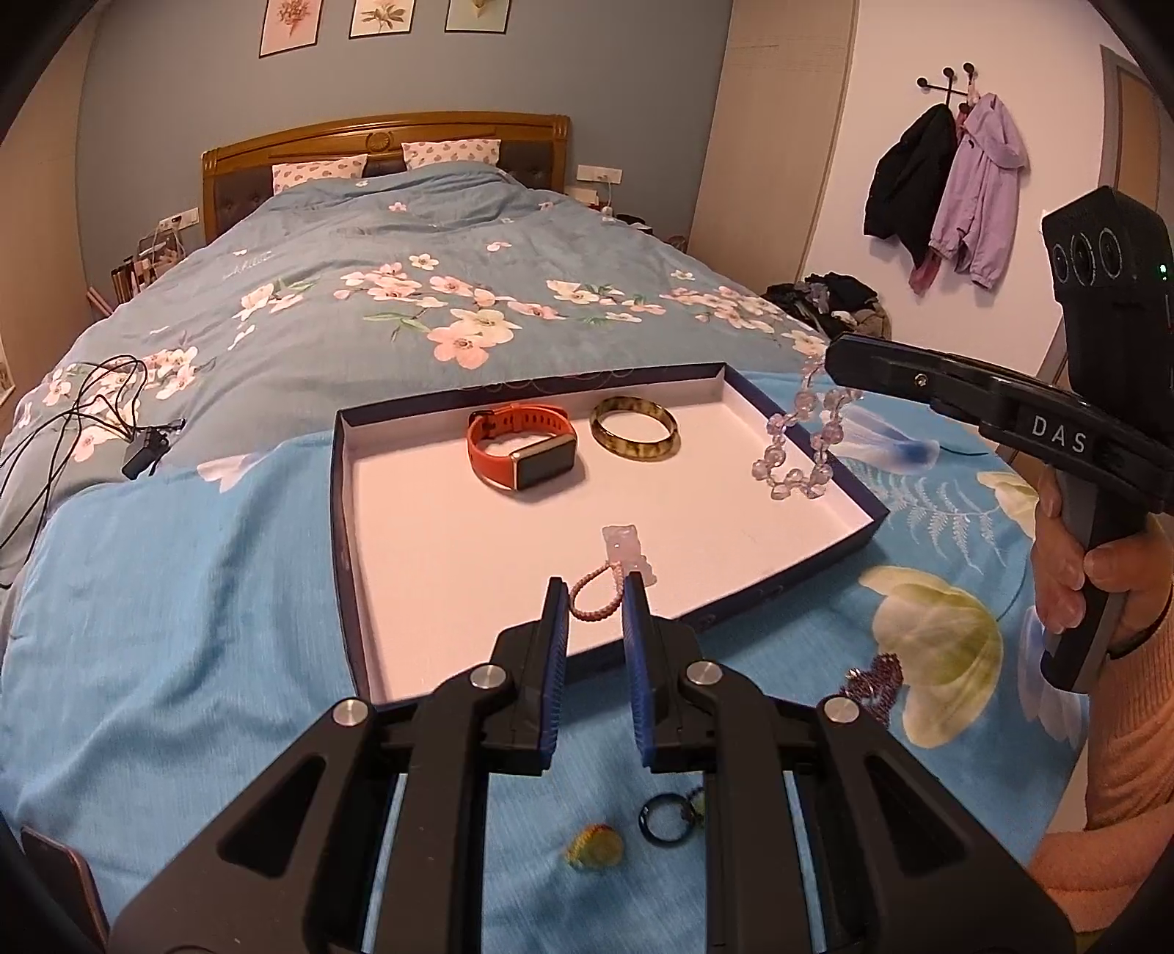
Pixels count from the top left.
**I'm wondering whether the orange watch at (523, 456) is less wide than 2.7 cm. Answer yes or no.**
no

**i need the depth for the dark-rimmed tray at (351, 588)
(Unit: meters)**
around 0.166 m

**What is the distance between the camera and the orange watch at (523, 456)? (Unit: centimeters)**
around 24.0 cm

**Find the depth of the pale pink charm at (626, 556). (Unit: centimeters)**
around 13.8 cm

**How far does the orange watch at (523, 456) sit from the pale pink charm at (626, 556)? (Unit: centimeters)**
around 11.8 cm

